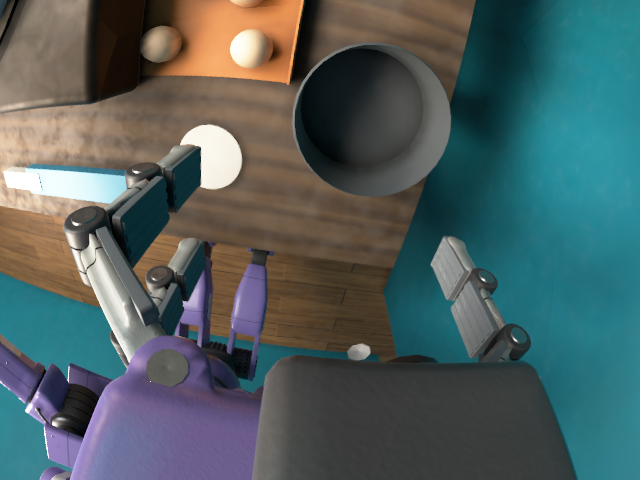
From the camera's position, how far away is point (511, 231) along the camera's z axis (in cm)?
69.9

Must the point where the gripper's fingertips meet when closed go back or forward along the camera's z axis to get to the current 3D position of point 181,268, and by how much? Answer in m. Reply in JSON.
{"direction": "back", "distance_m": 0.018}

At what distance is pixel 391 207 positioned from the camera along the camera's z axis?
50.1cm

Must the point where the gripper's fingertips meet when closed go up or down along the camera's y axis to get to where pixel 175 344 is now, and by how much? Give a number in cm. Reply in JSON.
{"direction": "down", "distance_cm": 2.3}

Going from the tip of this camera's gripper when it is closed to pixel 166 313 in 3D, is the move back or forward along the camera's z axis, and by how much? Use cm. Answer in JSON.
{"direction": "back", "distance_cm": 3.9}

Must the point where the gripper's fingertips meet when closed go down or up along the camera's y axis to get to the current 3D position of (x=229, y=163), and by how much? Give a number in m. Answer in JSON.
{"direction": "up", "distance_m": 0.117}

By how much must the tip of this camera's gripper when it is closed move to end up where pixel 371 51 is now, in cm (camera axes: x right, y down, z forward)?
(7.0, -25.9, 20.4)

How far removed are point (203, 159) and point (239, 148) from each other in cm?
6.4

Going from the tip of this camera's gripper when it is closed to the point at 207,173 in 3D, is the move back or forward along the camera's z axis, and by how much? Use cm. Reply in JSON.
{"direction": "forward", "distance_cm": 30.5}

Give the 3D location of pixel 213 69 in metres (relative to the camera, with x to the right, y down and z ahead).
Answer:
(-0.155, -0.248, 0.369)

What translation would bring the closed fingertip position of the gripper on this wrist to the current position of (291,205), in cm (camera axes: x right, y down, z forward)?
(-5.0, -5.4, 34.6)

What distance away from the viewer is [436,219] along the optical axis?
117.7 centimetres

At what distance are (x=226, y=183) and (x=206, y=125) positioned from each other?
102 millimetres

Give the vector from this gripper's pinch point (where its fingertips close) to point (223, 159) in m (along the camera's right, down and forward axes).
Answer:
(-0.155, -0.123, 0.293)

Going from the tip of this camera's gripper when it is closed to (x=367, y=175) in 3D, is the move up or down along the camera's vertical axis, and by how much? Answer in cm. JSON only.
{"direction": "up", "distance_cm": 9.0}

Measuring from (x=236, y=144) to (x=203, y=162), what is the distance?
0.07 meters

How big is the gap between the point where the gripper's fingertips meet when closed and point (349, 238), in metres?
0.39

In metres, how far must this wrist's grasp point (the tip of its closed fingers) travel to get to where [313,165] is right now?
0.23

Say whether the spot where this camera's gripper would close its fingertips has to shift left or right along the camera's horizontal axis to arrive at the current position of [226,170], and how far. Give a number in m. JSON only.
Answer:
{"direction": "left", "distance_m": 0.152}

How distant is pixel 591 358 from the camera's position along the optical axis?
0.37 m
